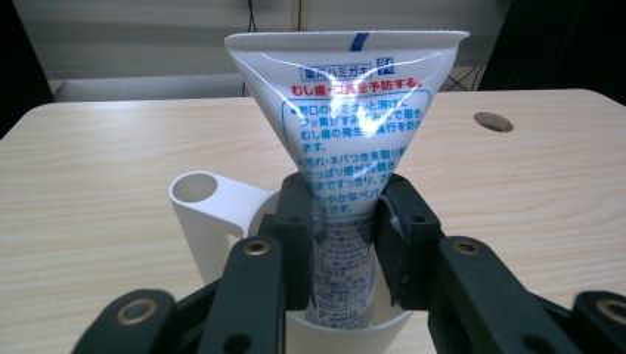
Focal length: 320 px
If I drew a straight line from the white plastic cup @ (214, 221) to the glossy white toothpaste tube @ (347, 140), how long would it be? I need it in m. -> 0.076
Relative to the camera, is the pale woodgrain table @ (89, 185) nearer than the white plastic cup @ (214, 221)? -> No.
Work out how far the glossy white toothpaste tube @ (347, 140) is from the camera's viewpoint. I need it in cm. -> 8.5
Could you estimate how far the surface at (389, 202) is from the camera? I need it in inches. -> 3.4
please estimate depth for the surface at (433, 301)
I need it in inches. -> 3.0
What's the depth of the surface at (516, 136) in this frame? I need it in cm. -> 38.9
